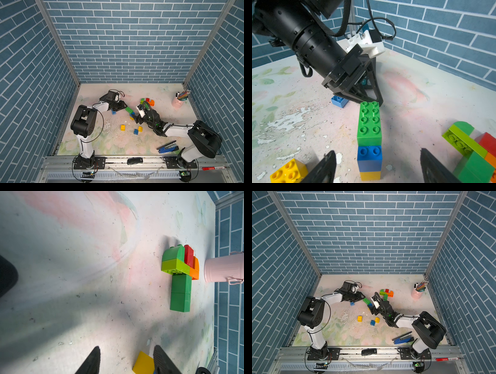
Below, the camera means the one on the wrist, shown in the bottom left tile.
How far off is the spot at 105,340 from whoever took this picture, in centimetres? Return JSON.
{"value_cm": 13.6}
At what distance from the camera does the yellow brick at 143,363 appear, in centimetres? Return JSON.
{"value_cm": 15.7}
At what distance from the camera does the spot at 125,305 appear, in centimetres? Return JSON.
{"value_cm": 15.7}
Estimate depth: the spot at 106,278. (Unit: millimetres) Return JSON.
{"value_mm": 139}
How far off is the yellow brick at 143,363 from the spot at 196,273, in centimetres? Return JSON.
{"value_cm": 23.3}
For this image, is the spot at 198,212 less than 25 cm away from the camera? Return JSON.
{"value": false}
